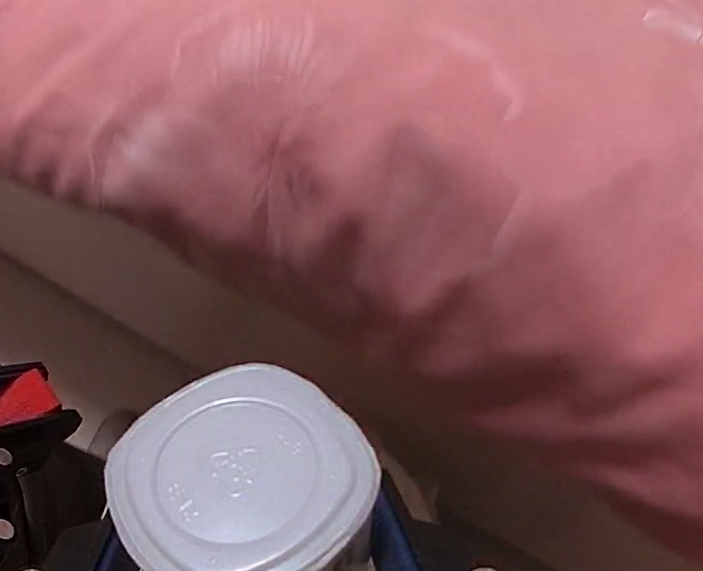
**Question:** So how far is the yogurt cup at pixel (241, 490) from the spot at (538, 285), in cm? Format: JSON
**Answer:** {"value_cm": 10.5}

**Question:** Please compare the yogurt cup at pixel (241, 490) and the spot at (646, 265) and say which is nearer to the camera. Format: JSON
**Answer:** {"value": "yogurt cup at pixel (241, 490)"}

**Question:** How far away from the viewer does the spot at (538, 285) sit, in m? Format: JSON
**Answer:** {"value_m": 0.147}

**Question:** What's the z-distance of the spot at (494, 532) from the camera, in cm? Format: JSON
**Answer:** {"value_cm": 56.7}

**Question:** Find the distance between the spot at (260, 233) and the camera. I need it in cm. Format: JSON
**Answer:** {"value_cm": 17.3}

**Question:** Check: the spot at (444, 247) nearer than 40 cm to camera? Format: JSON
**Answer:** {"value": true}

